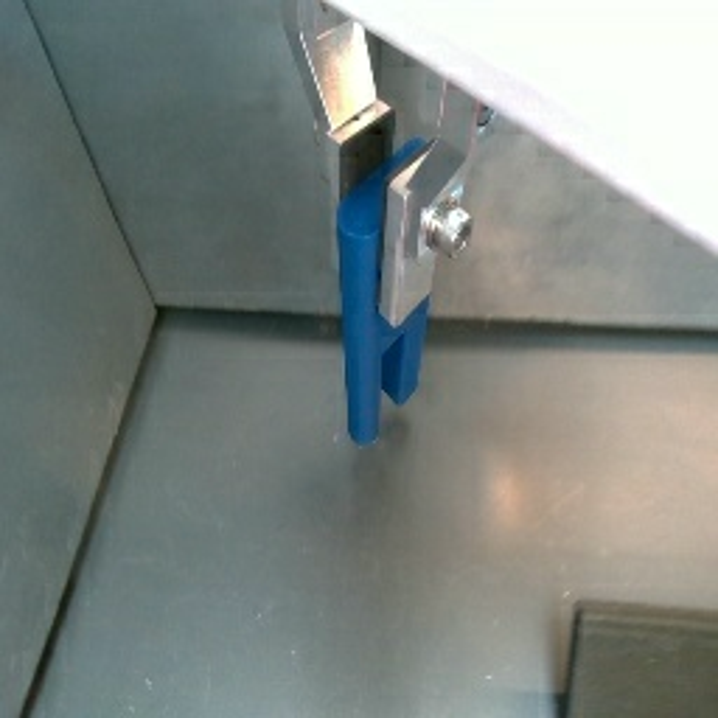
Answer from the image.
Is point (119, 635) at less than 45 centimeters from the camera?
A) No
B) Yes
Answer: B
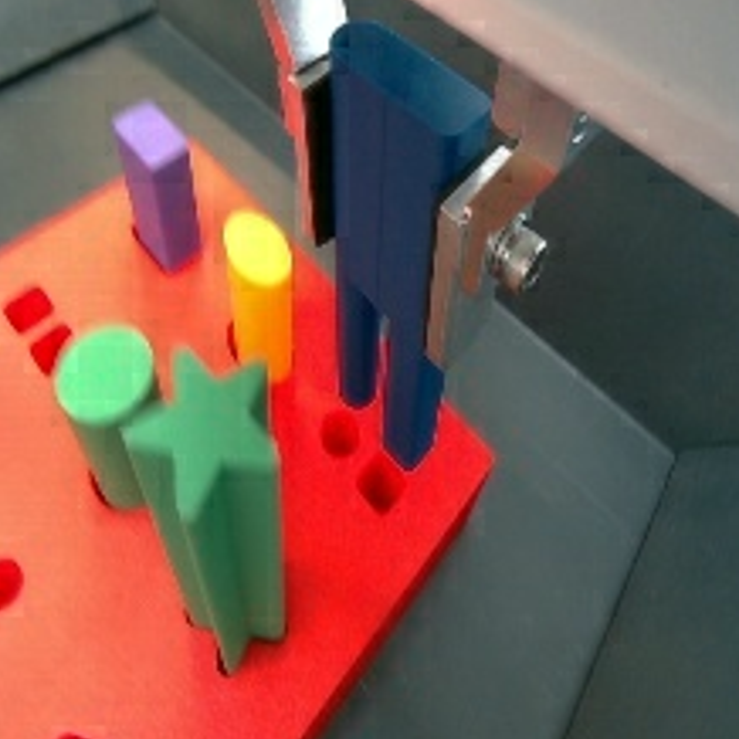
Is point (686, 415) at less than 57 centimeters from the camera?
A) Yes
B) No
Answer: A
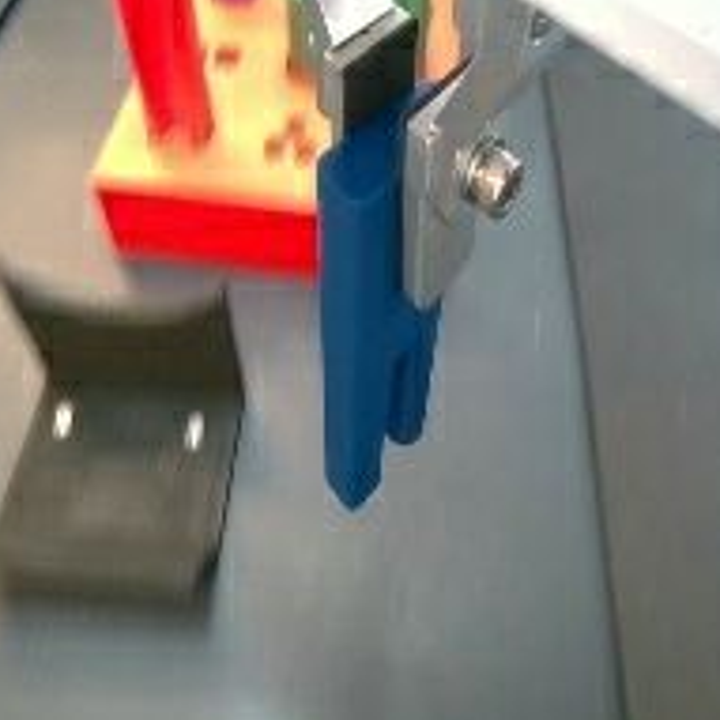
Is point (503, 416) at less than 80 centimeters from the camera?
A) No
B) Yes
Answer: B
